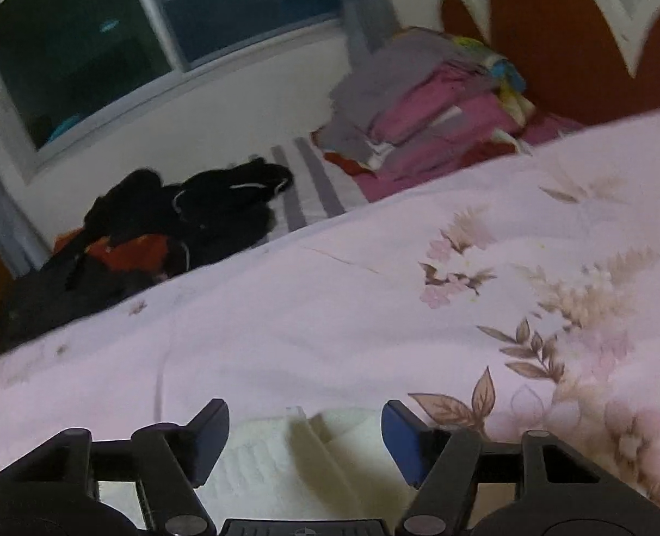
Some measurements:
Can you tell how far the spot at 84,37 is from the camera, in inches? 53.1
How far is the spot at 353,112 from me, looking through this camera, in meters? 1.318
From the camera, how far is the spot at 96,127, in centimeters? 154.5
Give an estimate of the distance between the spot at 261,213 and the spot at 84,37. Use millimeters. 1305
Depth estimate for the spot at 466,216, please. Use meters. 0.336
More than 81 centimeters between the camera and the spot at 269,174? Yes
